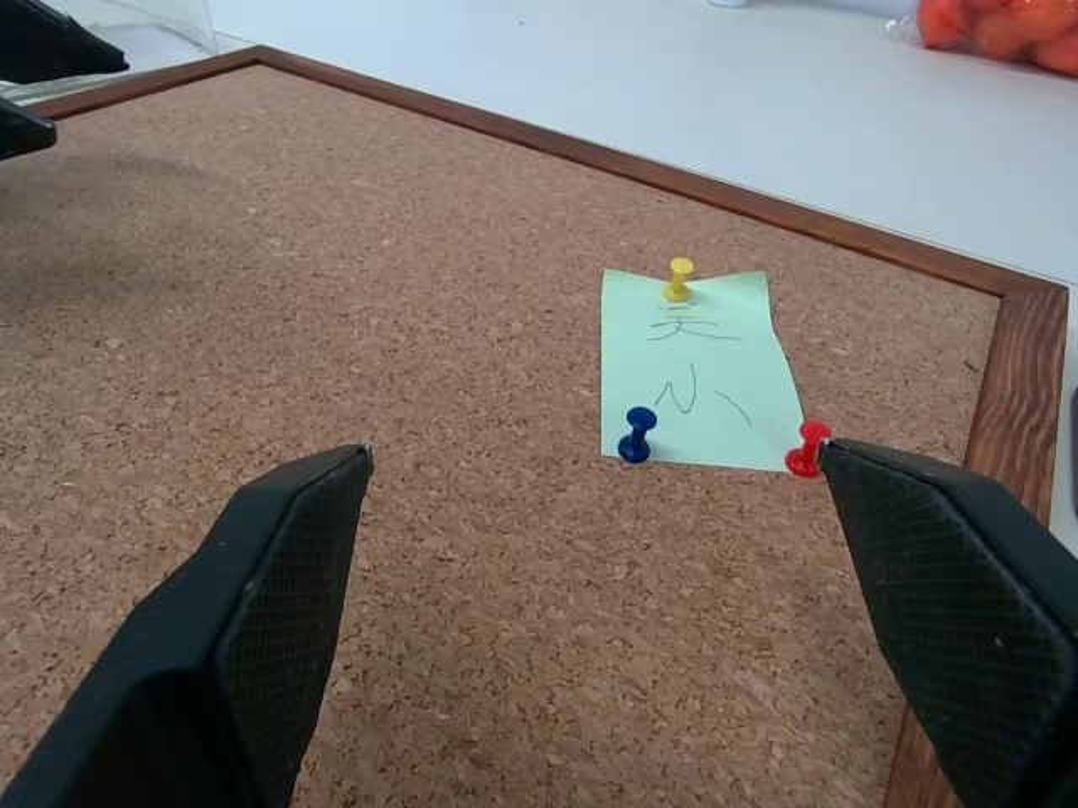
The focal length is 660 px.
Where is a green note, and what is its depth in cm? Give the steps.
Pixel: (701, 372)
Edges: (600, 365), (789, 365)
Apparent span = 789 - 600 = 189 px
Real span ≈ 5.2 cm
Depth = focal length * real span / apparent span = 660 * 5.2 / 189 = 18.2 cm
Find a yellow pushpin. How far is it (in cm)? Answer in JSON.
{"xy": [679, 276], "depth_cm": 19.5}
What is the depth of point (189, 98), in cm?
30.6
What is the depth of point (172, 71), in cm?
32.5
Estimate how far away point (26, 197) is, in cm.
22.7
